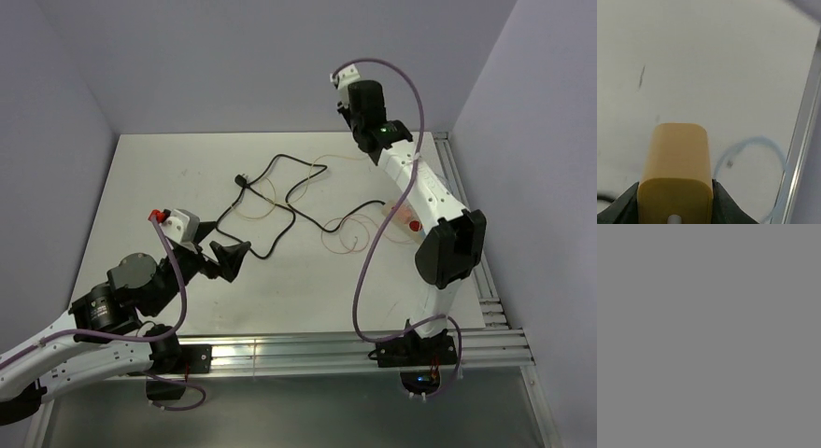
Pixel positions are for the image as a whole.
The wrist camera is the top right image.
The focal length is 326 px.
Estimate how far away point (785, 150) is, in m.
0.470
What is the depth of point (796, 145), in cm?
49.1
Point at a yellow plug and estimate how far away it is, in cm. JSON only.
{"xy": [675, 168], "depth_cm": 12.0}
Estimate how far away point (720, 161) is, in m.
0.412
